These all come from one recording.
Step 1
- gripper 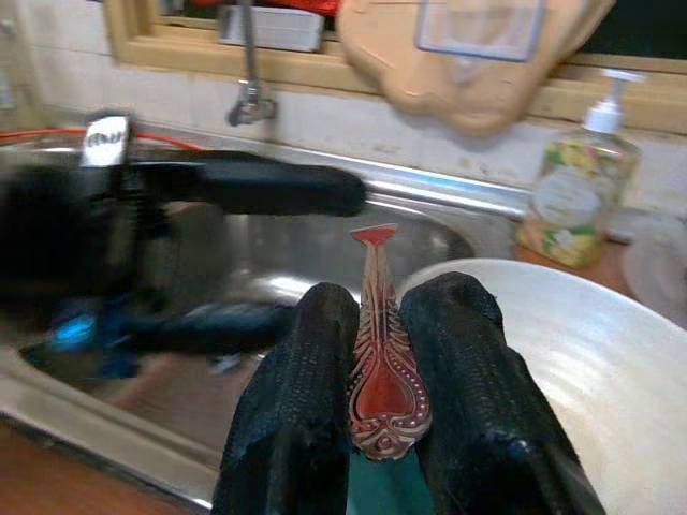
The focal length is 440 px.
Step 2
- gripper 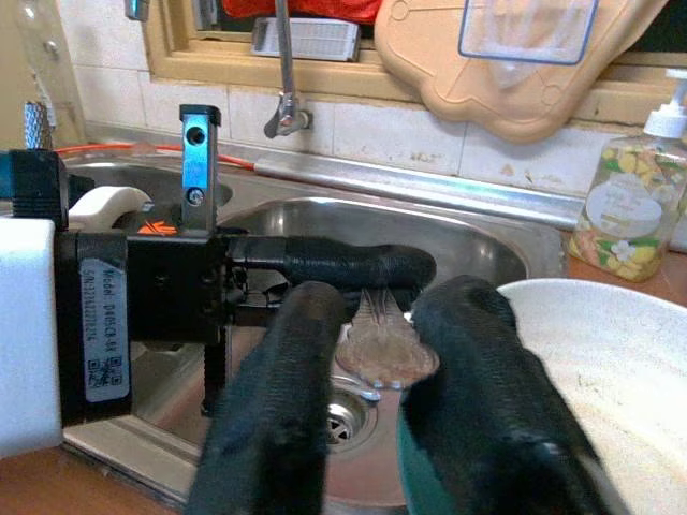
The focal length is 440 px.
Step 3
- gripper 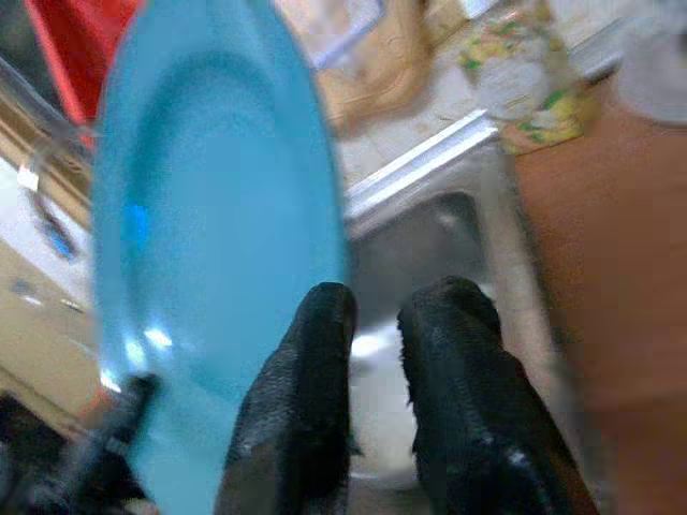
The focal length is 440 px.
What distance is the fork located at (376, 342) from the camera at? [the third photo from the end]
3.6 inches

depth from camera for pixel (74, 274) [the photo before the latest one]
3.8 inches

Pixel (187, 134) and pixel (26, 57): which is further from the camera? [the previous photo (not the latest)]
pixel (26, 57)

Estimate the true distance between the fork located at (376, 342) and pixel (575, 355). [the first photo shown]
7.9 inches

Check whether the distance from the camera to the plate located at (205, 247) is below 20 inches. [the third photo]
yes

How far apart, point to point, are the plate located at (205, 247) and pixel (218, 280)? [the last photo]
0.8 inches

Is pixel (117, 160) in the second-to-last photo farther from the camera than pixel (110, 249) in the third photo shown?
yes

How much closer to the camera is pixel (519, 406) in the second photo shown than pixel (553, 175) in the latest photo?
11.3 inches

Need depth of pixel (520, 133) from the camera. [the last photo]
15.4 inches

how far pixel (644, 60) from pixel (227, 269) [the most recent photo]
14.6 inches

